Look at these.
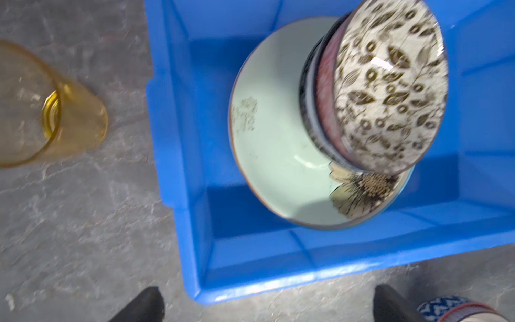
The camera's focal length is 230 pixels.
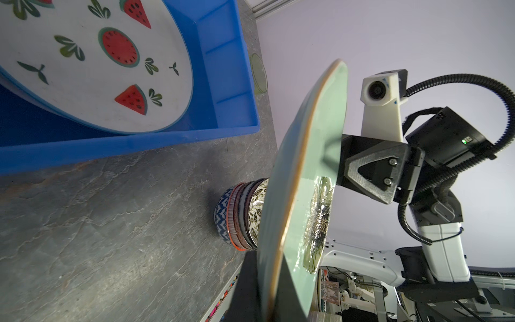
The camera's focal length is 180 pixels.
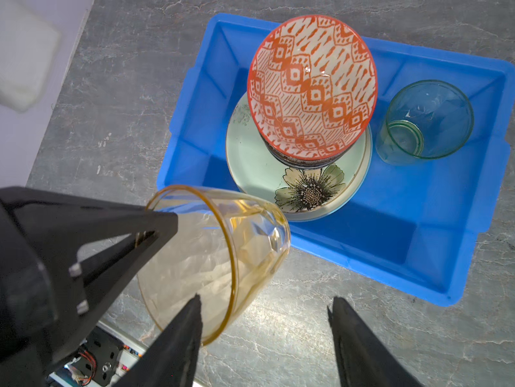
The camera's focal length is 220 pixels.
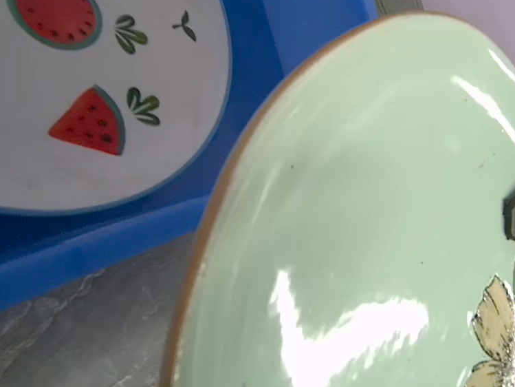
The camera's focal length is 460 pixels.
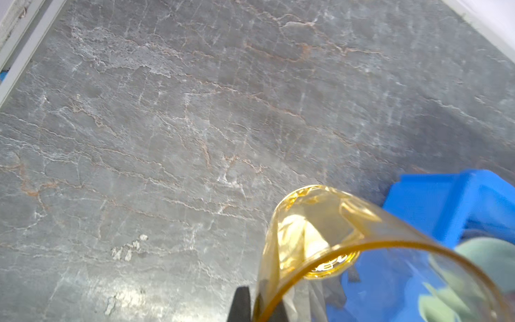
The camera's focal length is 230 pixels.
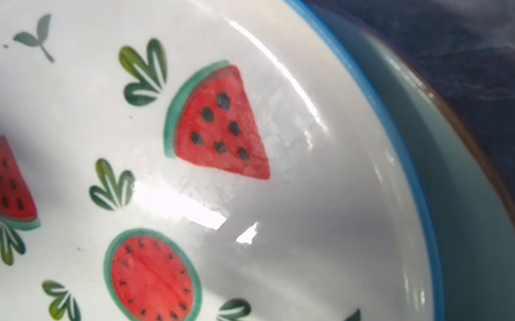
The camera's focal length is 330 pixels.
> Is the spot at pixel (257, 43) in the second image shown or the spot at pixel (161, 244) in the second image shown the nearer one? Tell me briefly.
That's the spot at pixel (161, 244) in the second image shown.
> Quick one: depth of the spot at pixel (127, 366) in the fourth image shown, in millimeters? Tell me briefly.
Around 289 millimetres.
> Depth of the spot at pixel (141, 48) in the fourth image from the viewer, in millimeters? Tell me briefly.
285 millimetres from the camera.
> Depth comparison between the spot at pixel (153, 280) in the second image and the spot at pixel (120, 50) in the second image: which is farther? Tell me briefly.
The spot at pixel (153, 280) in the second image is the farther one.
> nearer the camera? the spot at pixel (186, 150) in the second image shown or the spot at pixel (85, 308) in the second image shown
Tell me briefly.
The spot at pixel (85, 308) in the second image shown is closer to the camera.
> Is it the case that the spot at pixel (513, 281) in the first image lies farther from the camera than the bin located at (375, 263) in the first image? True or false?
true
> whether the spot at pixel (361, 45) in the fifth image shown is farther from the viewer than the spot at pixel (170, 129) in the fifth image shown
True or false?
true
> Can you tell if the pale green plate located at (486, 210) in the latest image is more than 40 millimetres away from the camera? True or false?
true
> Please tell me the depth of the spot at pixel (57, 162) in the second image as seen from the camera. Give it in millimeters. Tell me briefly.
The camera is 104 millimetres from the spot at pixel (57, 162) in the second image.
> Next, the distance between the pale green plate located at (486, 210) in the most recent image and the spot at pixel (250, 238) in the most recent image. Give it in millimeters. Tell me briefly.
The distance is about 63 millimetres.
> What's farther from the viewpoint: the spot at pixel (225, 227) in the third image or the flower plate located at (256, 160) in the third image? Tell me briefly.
Probably the flower plate located at (256, 160) in the third image.
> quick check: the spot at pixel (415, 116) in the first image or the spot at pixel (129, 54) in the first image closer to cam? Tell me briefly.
It's the spot at pixel (415, 116) in the first image.
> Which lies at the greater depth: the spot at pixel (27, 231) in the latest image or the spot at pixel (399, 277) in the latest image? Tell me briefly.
The spot at pixel (27, 231) in the latest image is further away.
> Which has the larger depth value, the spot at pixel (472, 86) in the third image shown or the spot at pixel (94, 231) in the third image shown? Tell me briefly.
the spot at pixel (472, 86) in the third image shown
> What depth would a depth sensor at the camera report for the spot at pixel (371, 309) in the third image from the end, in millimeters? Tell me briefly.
It's 143 millimetres away.
